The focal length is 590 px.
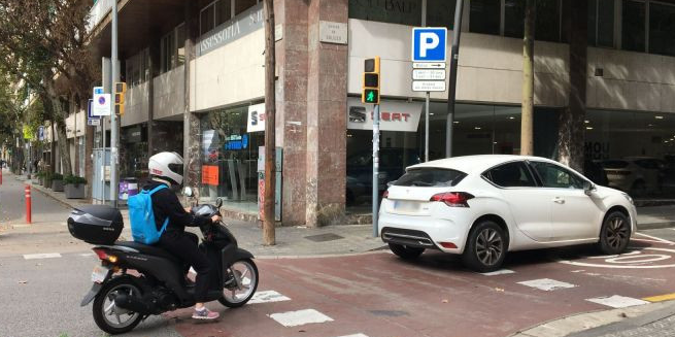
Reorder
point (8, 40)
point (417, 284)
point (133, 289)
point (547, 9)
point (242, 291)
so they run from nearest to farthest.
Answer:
point (133, 289) < point (242, 291) < point (417, 284) < point (547, 9) < point (8, 40)

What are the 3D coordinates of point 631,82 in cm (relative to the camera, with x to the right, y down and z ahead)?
(867, -252, 1772)

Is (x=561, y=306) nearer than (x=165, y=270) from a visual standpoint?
No

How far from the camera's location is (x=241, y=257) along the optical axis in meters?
6.24

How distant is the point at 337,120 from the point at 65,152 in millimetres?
16754

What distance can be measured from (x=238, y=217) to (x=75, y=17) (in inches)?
404

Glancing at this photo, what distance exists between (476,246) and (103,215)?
5165 millimetres

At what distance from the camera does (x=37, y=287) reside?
7.33 m

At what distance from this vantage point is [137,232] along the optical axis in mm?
5478

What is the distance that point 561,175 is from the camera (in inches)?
375

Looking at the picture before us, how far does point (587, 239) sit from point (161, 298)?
6.99 m

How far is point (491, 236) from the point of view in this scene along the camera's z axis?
850 centimetres

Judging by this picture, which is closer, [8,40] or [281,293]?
[281,293]

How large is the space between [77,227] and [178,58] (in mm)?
16945

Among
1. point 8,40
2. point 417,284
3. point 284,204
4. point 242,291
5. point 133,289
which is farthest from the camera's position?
point 8,40

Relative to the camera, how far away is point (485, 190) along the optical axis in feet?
27.7

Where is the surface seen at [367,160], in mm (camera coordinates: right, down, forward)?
(711, -196, 14162)

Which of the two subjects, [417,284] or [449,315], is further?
[417,284]

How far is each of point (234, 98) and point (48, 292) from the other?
9.68 meters

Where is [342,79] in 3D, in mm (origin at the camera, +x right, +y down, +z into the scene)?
(113, -1981, 13265)

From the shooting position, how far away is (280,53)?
44.2 feet

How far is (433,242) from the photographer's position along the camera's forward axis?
8.28 meters

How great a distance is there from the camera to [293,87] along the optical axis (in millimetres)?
13355
